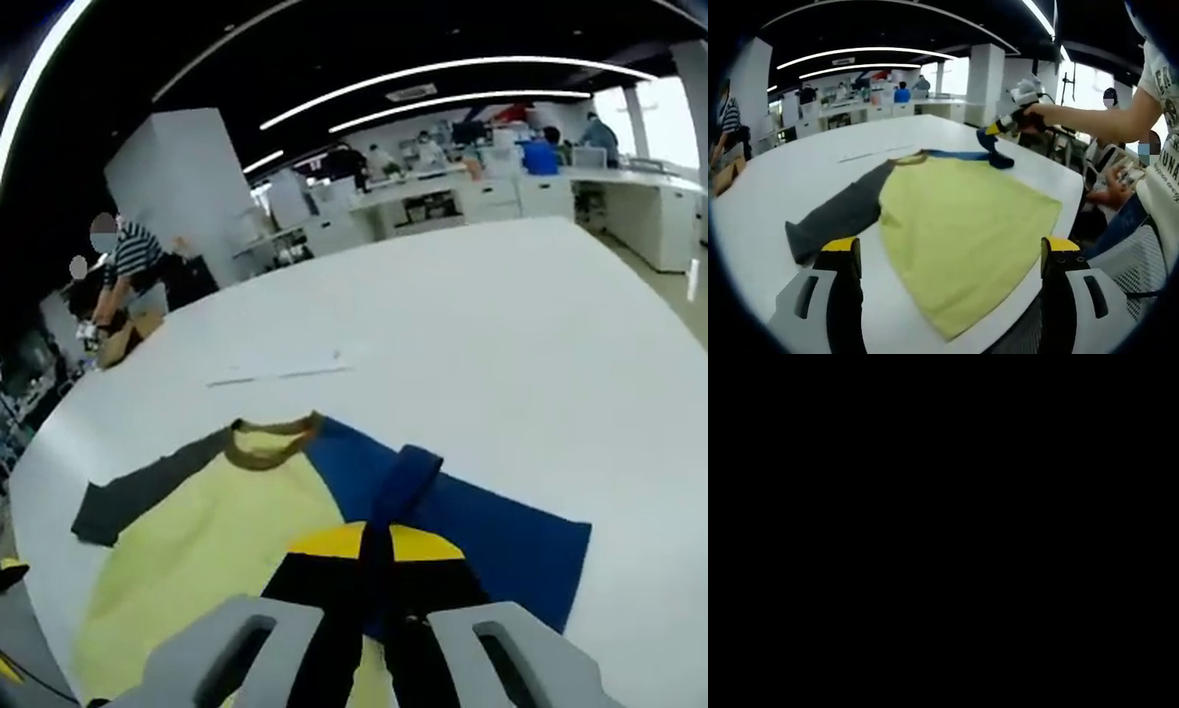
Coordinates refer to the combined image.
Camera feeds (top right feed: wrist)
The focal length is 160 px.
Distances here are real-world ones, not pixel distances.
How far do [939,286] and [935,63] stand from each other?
701.2cm

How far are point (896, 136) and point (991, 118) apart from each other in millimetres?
4086

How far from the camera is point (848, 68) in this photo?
13.615 feet

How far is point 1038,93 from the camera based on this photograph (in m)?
0.33

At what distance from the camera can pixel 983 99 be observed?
3908mm

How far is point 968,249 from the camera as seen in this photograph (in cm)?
21.7

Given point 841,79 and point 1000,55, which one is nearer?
point 1000,55

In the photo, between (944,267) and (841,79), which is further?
(841,79)

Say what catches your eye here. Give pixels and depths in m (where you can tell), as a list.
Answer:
- yellow-bodied garment [966, 228]: 0.254 m
- broad white bench [796, 177]
- dark grey sleeve [840, 213]: 0.239 m

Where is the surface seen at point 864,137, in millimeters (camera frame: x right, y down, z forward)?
(-391, -163, 634)

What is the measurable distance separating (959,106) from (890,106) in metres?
1.47

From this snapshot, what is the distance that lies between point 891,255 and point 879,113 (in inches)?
93.56

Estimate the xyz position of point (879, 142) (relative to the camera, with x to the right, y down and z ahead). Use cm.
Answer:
(-29.0, -12.7, 58.6)

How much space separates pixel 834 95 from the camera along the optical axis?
3.92 meters

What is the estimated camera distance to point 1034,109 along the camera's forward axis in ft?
1.08

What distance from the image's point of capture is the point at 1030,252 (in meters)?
0.21

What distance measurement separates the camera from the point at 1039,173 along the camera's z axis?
0.46 metres

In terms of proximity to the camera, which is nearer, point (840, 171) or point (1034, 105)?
point (1034, 105)
